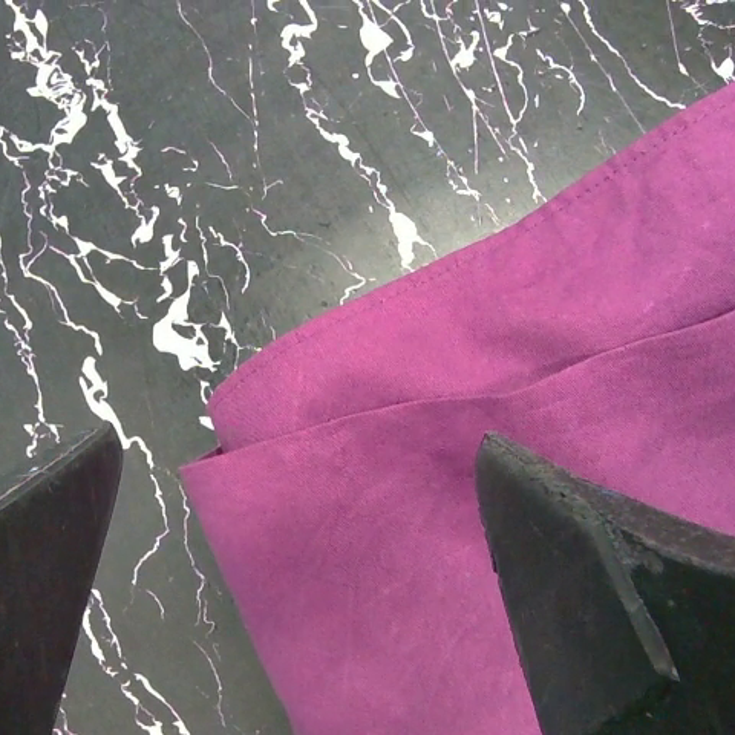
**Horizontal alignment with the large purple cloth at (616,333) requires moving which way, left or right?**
right

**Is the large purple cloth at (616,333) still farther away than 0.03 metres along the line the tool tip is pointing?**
Yes

